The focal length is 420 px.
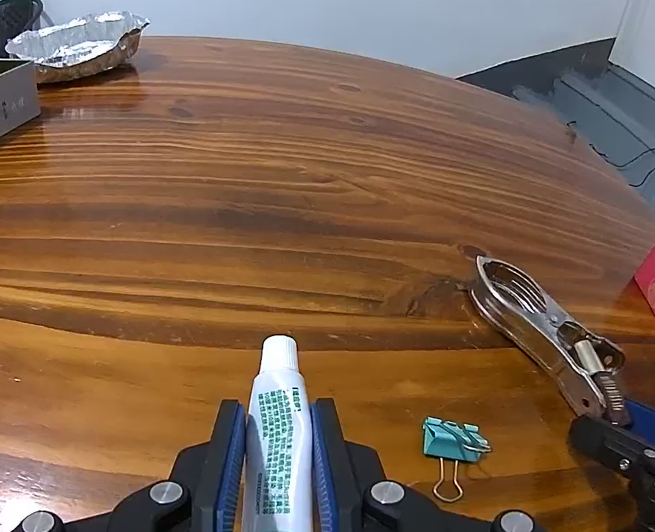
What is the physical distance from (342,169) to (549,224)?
194 mm

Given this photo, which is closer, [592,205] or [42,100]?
[42,100]

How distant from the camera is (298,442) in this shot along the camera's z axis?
10.2 centimetres

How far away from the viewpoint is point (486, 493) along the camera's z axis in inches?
5.94

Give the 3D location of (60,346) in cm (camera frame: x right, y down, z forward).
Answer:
(-11.8, 3.4, 15.8)

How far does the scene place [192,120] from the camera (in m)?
0.35

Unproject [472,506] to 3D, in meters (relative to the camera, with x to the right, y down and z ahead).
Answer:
(0.062, 0.095, 0.146)

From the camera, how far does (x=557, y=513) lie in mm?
147

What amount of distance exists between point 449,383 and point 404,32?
180.1 centimetres

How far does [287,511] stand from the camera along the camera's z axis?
3.40 inches

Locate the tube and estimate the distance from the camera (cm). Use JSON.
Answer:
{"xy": [277, 478], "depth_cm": 9.3}

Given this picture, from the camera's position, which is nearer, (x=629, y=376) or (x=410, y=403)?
(x=410, y=403)

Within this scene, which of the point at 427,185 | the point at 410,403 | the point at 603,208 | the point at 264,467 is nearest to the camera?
the point at 264,467

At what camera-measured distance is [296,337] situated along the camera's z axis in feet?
0.63

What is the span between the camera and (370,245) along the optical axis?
0.26 metres

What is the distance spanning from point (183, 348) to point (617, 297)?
32.6cm

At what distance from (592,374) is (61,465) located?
0.25 meters

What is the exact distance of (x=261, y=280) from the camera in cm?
21.6
